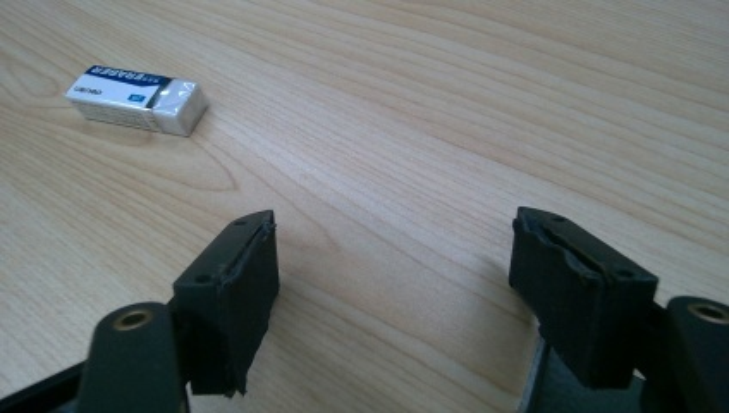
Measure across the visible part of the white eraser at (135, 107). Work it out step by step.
True size ≈ 1.9 cm
Edges: (132, 127), (141, 72)
Size in the image = √((141 - 132)² + (127 - 72)²) = 56 px
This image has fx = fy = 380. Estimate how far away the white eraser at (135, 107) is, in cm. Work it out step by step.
Depth = focal length × true size / size in the image = 380 × 1.9 / 56 = 12.9 cm
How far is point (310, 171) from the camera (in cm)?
12.7
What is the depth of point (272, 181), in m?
0.125
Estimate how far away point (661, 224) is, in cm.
11.7
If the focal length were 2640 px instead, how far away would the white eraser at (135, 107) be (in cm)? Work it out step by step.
Depth = focal length × true size / size in the image = 2640 × 1.9 / 56 = 89.6 cm
